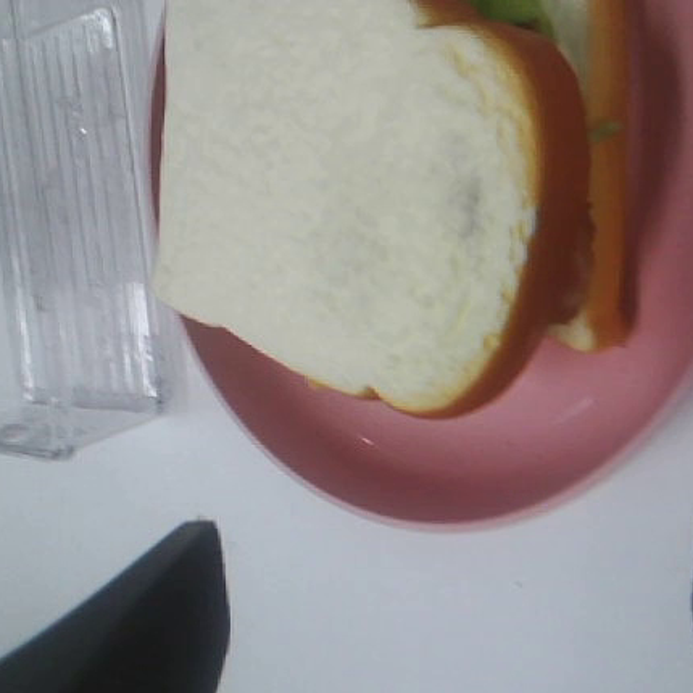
Is the pink plate near x=571, y=418 positioned less than 8.7 cm from the arm's fingertips? no
